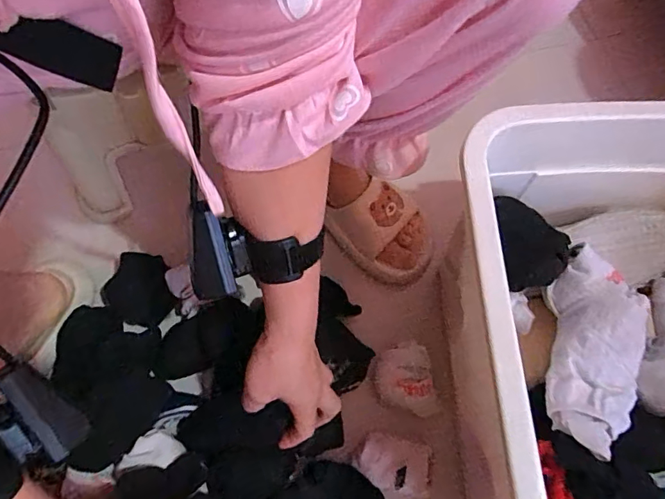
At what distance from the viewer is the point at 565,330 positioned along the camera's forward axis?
0.438 m

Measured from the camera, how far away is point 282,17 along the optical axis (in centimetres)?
22.5

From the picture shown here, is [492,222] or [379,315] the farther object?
[379,315]

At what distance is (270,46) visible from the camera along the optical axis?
0.244m

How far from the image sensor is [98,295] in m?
0.598

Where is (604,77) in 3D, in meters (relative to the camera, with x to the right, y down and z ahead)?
(0.486, -0.307, 0.836)

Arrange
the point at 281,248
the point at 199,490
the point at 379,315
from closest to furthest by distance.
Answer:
1. the point at 281,248
2. the point at 199,490
3. the point at 379,315

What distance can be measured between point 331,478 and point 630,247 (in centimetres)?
40.1

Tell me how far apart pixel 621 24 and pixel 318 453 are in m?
0.850

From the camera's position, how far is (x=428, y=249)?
63.7 cm

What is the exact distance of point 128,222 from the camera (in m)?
0.639

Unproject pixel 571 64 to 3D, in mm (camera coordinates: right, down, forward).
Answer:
(398, -309, 780)

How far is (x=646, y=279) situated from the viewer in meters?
0.514

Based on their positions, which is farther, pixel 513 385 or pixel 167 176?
pixel 167 176

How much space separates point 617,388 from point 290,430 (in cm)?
29.4

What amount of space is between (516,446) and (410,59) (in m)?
0.239

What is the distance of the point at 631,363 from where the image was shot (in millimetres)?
413

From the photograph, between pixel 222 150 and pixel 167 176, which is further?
pixel 167 176

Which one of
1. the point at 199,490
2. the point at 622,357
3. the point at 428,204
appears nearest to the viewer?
the point at 622,357

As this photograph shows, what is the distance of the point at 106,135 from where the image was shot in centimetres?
53.8

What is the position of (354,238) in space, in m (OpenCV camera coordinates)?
(0.029, -0.014, 0.603)

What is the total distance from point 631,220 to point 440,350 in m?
0.256

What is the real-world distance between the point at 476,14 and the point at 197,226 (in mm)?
231
